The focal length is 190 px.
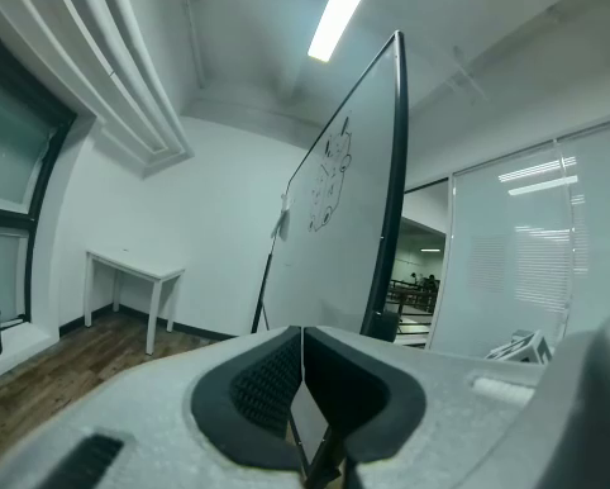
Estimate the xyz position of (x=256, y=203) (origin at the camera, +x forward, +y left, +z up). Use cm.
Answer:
(214.1, 56.5, 47.7)

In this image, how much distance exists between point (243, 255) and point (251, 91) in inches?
91.10

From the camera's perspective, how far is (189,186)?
193.8cm

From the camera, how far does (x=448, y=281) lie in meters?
1.620

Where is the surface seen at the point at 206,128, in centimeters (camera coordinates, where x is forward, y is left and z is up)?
(198.5, 122.2, 143.8)

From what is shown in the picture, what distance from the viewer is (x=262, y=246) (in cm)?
215.7

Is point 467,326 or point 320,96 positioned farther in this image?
point 320,96

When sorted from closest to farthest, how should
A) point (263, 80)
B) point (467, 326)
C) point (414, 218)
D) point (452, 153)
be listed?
1. point (467, 326)
2. point (452, 153)
3. point (263, 80)
4. point (414, 218)

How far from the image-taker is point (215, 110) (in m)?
2.095

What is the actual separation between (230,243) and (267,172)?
94.7cm

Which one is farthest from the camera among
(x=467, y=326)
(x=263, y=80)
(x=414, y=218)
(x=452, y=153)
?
(x=414, y=218)

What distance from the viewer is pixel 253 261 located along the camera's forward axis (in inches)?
83.85

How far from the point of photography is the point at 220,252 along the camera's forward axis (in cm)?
203.4

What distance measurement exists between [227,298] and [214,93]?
276.8 cm

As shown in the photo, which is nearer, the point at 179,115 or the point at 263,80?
the point at 179,115

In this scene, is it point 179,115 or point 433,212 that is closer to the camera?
point 179,115

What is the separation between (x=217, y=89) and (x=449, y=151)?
10.637ft

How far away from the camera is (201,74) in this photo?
6.031 ft

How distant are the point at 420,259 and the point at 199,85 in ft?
14.404

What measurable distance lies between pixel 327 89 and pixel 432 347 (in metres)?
3.413

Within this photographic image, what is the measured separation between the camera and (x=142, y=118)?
1.288 m

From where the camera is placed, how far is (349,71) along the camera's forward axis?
6.139ft

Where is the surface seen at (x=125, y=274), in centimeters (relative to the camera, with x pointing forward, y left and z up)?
(172.8, 207.8, -37.2)
